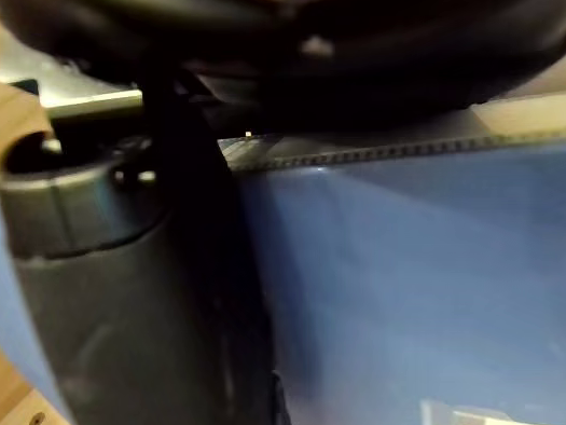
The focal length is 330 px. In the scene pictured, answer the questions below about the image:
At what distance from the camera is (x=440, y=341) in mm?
78

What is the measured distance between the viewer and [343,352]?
0.089 metres

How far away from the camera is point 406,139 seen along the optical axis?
0.214ft

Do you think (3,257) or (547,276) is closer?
(547,276)

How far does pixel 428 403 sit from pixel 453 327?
0.105ft

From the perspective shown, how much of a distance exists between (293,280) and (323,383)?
0.129ft

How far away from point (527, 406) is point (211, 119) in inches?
4.16

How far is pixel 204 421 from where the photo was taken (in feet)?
0.202

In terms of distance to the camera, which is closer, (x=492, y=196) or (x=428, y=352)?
(x=492, y=196)

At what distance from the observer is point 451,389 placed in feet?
0.284

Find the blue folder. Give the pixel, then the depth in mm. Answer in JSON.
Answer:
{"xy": [406, 271], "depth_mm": 72}

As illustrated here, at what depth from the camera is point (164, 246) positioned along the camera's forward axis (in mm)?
52

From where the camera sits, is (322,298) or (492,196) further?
(322,298)

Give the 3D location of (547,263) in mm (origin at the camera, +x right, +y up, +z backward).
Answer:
(49, -10, -63)

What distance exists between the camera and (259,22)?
48 millimetres

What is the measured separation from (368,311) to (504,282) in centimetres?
2.9

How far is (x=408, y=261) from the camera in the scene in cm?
7.0

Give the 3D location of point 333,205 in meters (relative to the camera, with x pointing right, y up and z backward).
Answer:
(0.011, 0.001, -0.069)
